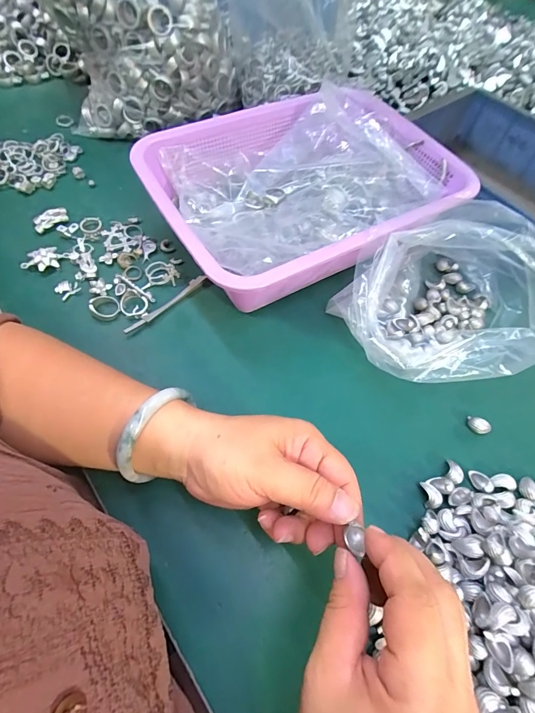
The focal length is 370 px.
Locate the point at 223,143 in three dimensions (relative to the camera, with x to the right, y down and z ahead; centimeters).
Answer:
(-4.9, -23.7, 40.8)

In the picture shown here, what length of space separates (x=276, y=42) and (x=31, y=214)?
0.38 m

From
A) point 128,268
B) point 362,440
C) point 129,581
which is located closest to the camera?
point 129,581

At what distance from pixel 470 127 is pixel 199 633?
0.66 meters

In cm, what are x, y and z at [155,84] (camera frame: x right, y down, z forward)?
(-13.4, -32.4, 43.8)

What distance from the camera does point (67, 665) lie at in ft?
0.45

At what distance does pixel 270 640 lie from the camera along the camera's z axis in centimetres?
24.1

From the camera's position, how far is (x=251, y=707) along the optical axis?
22.4 centimetres

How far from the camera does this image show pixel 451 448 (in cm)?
31.3

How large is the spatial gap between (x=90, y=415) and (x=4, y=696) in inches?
5.52

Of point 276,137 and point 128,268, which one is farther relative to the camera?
point 276,137

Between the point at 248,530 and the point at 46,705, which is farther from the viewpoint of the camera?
the point at 248,530

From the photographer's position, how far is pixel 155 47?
408mm

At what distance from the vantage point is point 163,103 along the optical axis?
0.46 m

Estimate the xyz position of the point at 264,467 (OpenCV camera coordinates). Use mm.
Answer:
(-2, 60, 199)

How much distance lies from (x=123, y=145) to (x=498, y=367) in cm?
51.4

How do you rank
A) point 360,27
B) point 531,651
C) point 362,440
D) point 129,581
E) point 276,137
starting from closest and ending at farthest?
point 129,581 → point 531,651 → point 362,440 → point 276,137 → point 360,27

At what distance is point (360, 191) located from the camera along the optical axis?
39.6cm

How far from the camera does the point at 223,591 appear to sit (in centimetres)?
25.4

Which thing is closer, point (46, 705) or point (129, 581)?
point (46, 705)

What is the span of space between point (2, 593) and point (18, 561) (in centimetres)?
1.2

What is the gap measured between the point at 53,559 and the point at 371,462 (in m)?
0.23

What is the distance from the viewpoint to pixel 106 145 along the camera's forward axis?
49.1 cm
